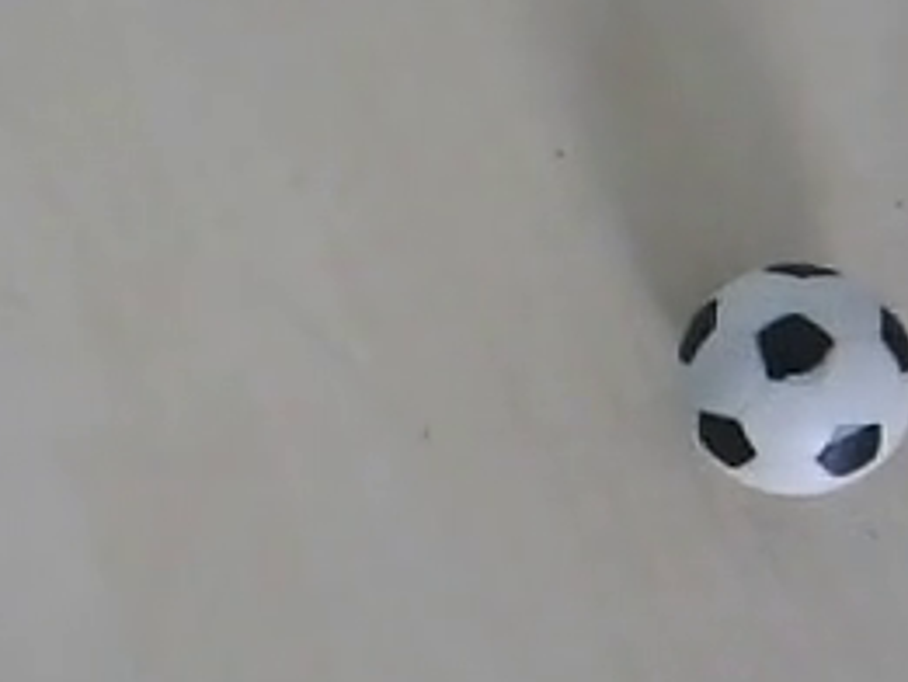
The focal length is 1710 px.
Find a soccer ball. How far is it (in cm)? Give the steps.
Location: (798, 360)
Endpoints: (779, 265), (826, 493)
Span in the image = sqrt((826 - 779)^2 + (493 - 265)^2) = 233 px
True span ≈ 3.4 cm
Distance = focal length * true span / span in the image = 1710 * 3.4 / 233 = 25.0 cm
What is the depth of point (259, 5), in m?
0.291
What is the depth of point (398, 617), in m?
0.282
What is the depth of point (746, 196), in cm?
27.9
